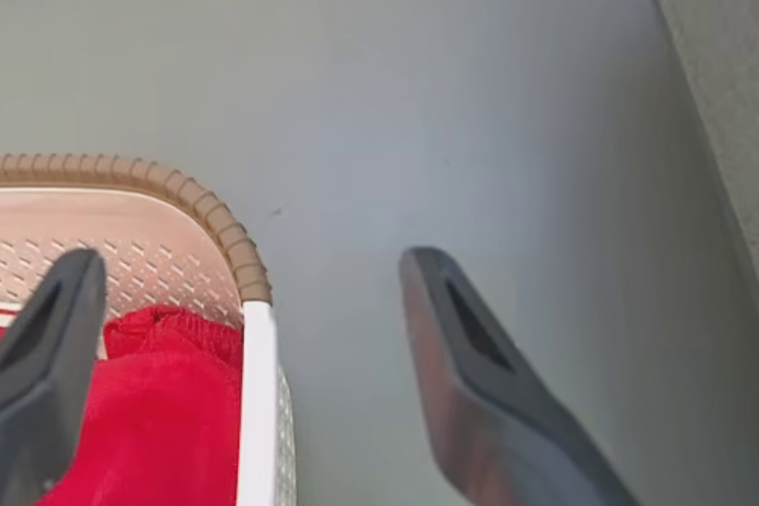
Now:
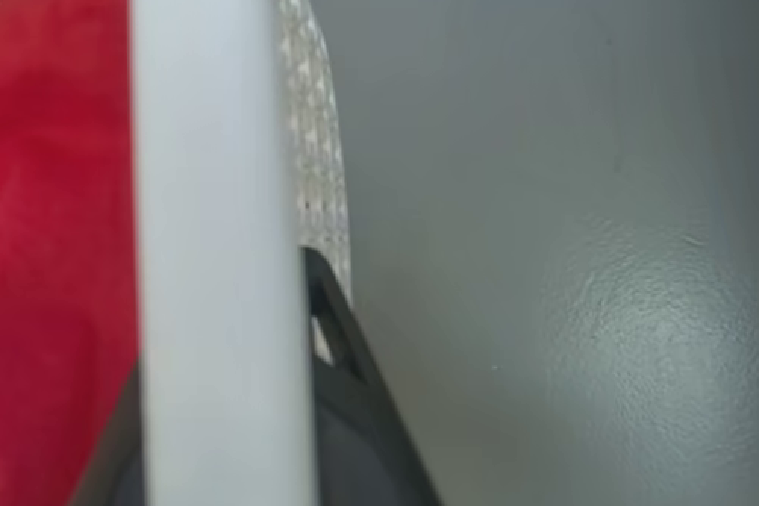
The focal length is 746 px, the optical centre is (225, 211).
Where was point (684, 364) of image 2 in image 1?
out of view
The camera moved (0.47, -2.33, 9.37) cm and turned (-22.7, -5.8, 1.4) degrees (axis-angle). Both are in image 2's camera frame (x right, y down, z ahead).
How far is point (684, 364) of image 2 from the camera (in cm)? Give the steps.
Match in image 1: out of view, so can't triangulate
Depth by eye ≈ 20.7 cm
